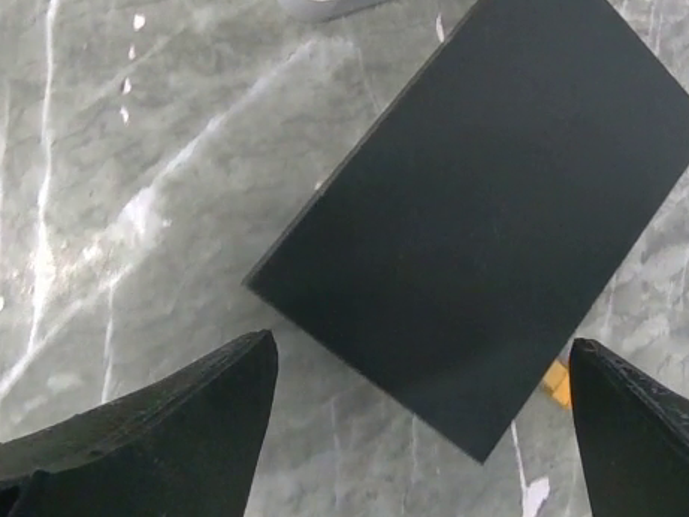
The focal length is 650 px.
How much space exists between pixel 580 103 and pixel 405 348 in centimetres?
10.6

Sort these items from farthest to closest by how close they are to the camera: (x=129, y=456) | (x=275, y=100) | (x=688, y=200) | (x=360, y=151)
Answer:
(x=688, y=200) > (x=275, y=100) > (x=360, y=151) > (x=129, y=456)

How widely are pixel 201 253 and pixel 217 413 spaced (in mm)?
107

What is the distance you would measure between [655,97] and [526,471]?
0.152 meters

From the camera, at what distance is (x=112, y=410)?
0.102 m

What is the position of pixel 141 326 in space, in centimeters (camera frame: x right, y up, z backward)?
(-6.3, -2.2, -21.5)

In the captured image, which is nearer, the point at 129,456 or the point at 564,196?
the point at 129,456

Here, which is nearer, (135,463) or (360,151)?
(135,463)

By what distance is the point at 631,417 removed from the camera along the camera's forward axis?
9.6 centimetres

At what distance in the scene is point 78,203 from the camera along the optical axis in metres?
0.211

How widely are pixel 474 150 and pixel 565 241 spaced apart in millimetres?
46

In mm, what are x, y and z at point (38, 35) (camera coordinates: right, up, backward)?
(-90, 66, -208)

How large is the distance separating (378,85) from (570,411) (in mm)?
146

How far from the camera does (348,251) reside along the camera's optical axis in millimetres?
202

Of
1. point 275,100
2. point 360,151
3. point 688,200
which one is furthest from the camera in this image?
point 688,200

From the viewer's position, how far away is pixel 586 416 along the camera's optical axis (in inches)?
5.00

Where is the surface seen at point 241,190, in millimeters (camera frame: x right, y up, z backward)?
(-33, 22, -221)

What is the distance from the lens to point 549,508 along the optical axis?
24.6 cm

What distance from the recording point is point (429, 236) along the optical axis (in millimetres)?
208

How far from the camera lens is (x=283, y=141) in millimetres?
224

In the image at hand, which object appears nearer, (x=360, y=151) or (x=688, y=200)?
(x=360, y=151)

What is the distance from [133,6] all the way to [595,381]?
0.587 feet

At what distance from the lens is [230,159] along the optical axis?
22.0 cm
